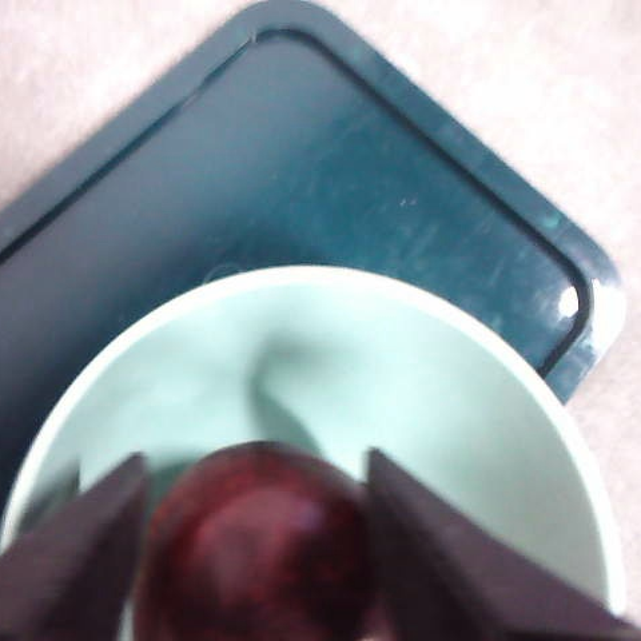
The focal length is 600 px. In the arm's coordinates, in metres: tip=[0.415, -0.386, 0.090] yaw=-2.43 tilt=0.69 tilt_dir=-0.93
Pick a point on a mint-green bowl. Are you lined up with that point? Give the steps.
Mint-green bowl: pixel (421, 375)
Spot straight below the gripper: (261, 467)
Offset right in the image ≈ 0.038 m
Offset up in the image ≈ 0.021 m
Image right, in the arm's axes = (cos(yaw), sin(yaw)) = (cos(-2.43), sin(-2.43)) = (-0.757, -0.653)
Image up, in the arm's axes = (-sin(yaw), cos(yaw)) = (0.653, -0.757)
Move = offset right · image right + offset up · image up = 0.038 · (-0.757, -0.653) + 0.021 · (0.653, -0.757) = (-0.015, -0.041) m
Goal = tip + move = (0.415, -0.386) + (-0.015, -0.041) = (0.400, -0.427) m
Distance to move = √((-0.015)² + (-0.041)²) = 0.044 m
Lined up (within 0.02 m)? 0.044 ≥ 0.02, so no
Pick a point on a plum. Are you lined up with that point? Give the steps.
Plum: pixel (261, 548)
Spot straight below the gripper: (261, 467)
Offset right in the image ≈ -0.001 m
Offset up in the image ≈ -0.015 m
Image right, in the arm's axes = (cos(yaw), sin(yaw)) = (cos(-2.43), sin(-2.43)) = (-0.757, -0.653)
Image up, in the arm's axes = (-sin(yaw), cos(yaw)) = (0.653, -0.757)
Move = offset right · image right + offset up · image up = -0.001 · (-0.757, -0.653) + (-0.015) · (0.653, -0.757) = (-0.009, 0.012) m
Goal = tip + move = (0.415, -0.386) + (-0.009, 0.012) = (0.406, -0.374) m
Distance to move = √((-0.009)² + 0.012²) = 0.015 m
Lined up (within 0.02 m)? 0.015 < 0.02, so yes
